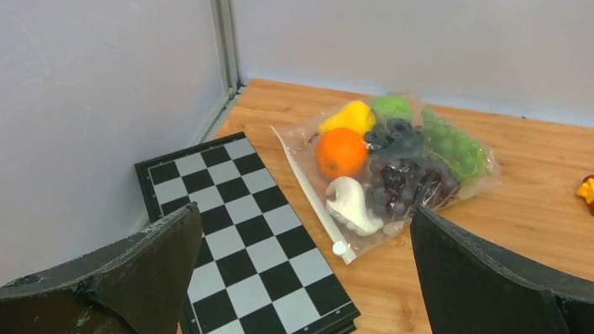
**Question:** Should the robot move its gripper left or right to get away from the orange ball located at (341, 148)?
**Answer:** Left

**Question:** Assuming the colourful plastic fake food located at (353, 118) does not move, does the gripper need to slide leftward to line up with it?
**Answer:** Nope

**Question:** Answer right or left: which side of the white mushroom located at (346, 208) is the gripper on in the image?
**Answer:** Left

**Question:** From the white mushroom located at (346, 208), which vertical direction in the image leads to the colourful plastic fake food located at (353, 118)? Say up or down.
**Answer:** Up

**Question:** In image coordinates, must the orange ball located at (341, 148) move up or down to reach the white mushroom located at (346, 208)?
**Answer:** Down

